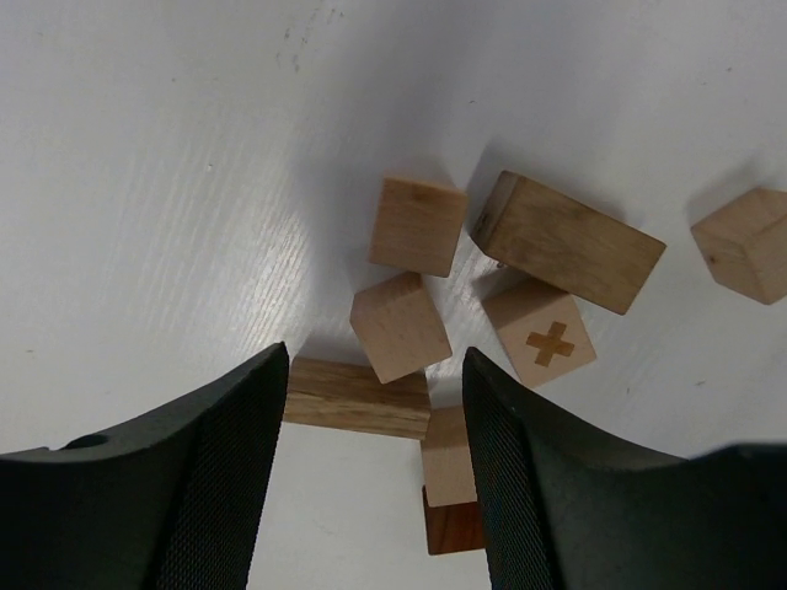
- In the left-right direction, how far is the reddish-brown block at <454, 527> from the fingers in inches? Answer in JSON. Count right as positive.
- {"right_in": 1.3}
- pointing line of jaws within 1 inch of the cross-marked cube at <541, 330>
Answer in JSON.
- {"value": false}
- Is my end effector aligned on the flat plank at <358, 396> inside 1 inch? Answer in JSON.
- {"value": false}
- gripper has to go right for the long block at <568, 241>? Answer in JSON.
- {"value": true}
- Distance from the jaw tips to the long block at <568, 241> along the approach axis in inches? Answer in JSON.
- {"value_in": 1.6}
- I need to center on the tan block at <445, 456>. Shift left or right? Answer in JSON.
- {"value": "right"}
